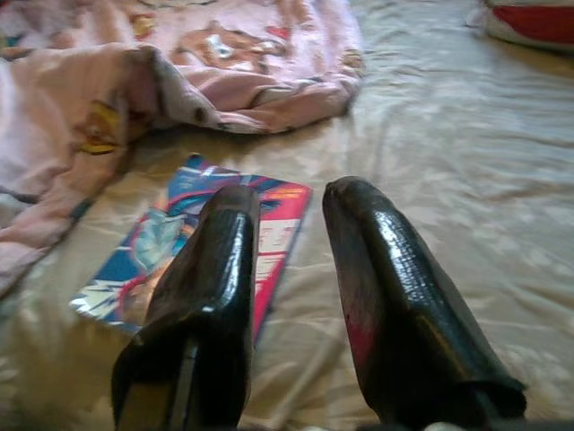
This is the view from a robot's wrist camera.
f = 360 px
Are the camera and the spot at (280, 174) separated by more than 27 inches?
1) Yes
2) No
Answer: 2
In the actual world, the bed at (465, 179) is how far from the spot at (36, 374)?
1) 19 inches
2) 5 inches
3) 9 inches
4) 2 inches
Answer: 1
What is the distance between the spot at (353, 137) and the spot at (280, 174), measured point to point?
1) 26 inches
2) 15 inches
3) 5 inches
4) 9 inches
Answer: 3
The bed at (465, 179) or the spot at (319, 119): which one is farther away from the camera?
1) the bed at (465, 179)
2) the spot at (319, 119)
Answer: 2
